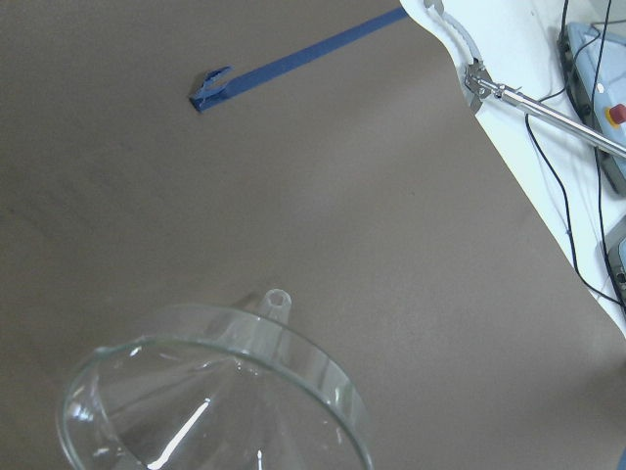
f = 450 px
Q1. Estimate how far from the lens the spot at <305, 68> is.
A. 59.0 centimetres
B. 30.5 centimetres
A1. B. 30.5 centimetres

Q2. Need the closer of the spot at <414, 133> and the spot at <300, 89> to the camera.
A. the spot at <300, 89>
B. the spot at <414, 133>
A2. A. the spot at <300, 89>

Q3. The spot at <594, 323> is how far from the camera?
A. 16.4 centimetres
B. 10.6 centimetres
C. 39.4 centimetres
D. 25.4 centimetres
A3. C. 39.4 centimetres

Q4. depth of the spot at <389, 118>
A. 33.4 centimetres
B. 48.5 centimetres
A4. A. 33.4 centimetres

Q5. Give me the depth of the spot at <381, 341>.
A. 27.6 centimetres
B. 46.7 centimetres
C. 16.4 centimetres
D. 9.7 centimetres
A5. A. 27.6 centimetres

